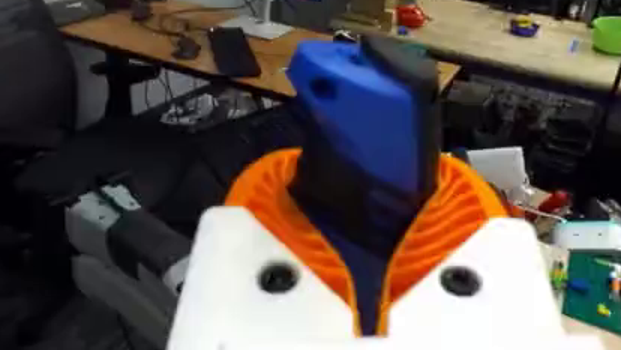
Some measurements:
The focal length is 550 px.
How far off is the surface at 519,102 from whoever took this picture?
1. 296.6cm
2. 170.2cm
1

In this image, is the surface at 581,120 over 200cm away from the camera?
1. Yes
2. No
1

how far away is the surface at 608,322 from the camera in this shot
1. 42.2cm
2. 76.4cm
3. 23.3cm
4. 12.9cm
2

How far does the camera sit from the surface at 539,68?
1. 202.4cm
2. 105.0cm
1

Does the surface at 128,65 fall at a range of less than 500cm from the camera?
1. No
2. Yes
2

